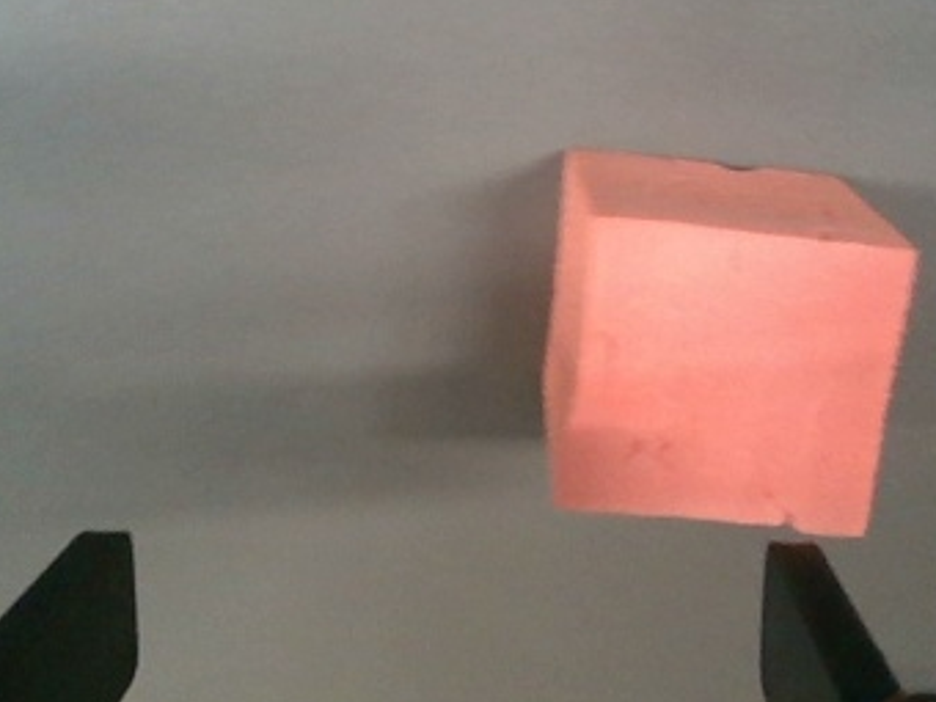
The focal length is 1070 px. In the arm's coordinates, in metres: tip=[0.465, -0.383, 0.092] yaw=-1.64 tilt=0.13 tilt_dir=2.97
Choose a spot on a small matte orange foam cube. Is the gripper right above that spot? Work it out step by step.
Small matte orange foam cube: pixel (725, 298)
Where the gripper would land: (480, 372)
Gap right in the image ≈ 0.049 m
Gap up in the image ≈ 0.035 m
Image right, in the arm's axes = (cos(yaw), sin(yaw)) = (cos(-1.64), sin(-1.64)) = (-0.069, -0.998)
Image up, in the arm's axes = (-sin(yaw), cos(yaw)) = (0.998, -0.069)
Move = gap right × image right + gap up × image up = 0.049 × (-0.069, -0.998) + 0.035 × (0.998, -0.069) = (0.032, -0.051) m
Target = tip + move = (0.465, -0.383) + (0.032, -0.051) = (0.497, -0.434) m
Distance to move = √(0.032² + (-0.051)²) = 0.060 m
Lined up (within 0.02 m)? 0.060 ≥ 0.02, so no
